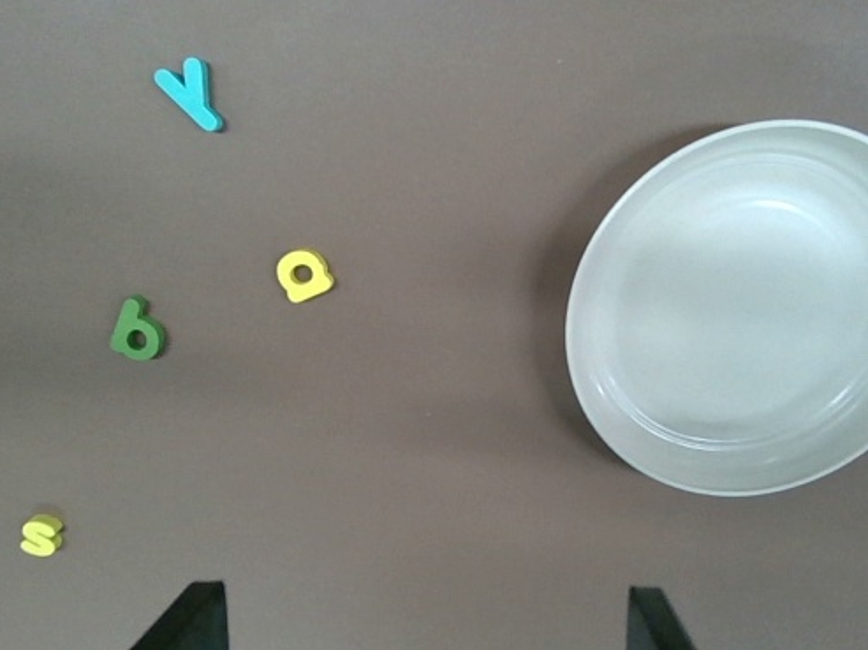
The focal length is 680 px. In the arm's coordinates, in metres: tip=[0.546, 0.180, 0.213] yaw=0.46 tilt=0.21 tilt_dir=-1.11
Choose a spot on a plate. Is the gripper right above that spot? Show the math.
Plate: at (765, 293)
Going straight down, the gripper lands at: (453, 335)
Offset right in the picture ≈ 0.165 m
Offset up in the picture ≈ 0.023 m
Picture right, in the arm's axes = (cos(yaw), sin(yaw)) = (cos(0.46), sin(0.46)) = (0.896, 0.444)
Picture up, in the arm's axes = (-sin(yaw), cos(yaw)) = (-0.444, 0.896)
Move = offset right · picture right + offset up · picture up = 0.165 · (0.896, 0.444) + 0.023 · (-0.444, 0.896) = (0.138, 0.094) m
Target = tip + move = (0.546, 0.180) + (0.138, 0.094) = (0.684, 0.274) m
Distance to move = √(0.138² + 0.094²) = 0.167 m
Lined up (within 0.02 m)? 0.167 ≥ 0.02, so no
